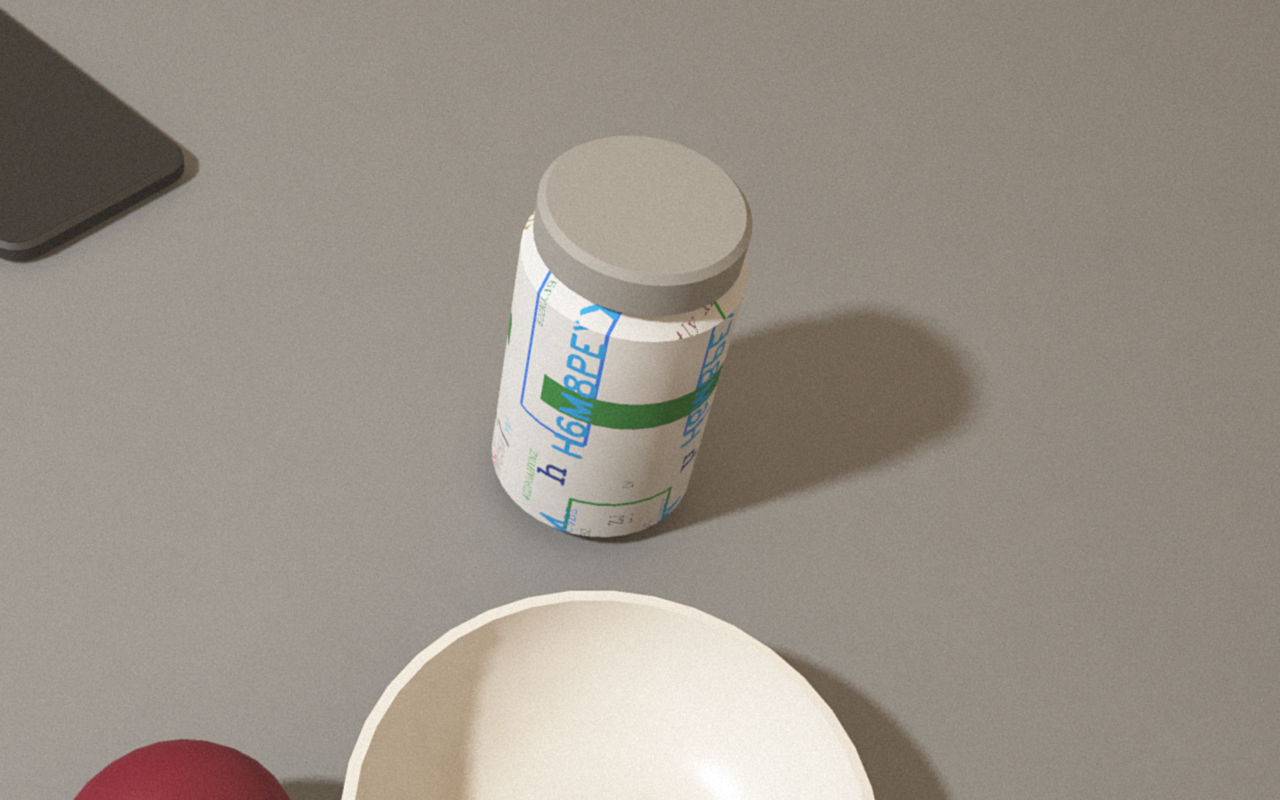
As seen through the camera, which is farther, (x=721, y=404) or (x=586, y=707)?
(x=721, y=404)

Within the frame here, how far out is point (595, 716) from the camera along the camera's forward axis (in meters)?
0.436

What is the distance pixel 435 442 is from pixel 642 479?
0.247 ft

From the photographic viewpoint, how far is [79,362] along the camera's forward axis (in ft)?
1.645

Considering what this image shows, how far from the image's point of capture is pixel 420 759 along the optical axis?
1.348 feet

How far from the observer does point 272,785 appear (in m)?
0.372

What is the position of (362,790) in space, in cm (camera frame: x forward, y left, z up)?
(38.6, 6.6, -9.3)

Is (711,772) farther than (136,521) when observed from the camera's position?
No

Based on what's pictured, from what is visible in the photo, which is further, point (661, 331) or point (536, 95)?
point (536, 95)

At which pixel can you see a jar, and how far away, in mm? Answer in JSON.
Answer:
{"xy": [618, 332], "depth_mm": 417}

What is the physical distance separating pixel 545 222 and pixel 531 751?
0.139 m

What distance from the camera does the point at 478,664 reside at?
42.1 cm

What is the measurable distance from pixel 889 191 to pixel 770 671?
25.4cm

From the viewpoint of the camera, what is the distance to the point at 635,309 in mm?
413

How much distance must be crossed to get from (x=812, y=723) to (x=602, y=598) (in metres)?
0.063

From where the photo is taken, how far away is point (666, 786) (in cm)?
43.3

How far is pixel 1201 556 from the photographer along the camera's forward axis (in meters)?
0.522

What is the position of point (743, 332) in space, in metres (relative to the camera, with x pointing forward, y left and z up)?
(0.556, -0.035, 0.023)
